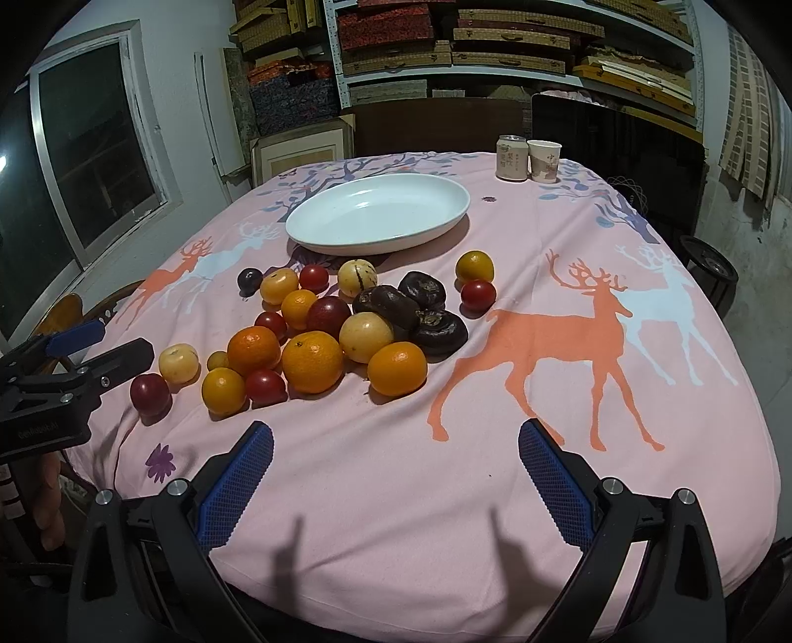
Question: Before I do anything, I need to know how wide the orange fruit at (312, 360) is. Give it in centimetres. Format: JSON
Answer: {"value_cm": 4.4}

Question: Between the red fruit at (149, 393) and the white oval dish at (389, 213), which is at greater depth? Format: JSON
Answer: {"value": "white oval dish"}

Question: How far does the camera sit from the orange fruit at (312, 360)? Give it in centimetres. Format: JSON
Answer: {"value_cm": 20.0}

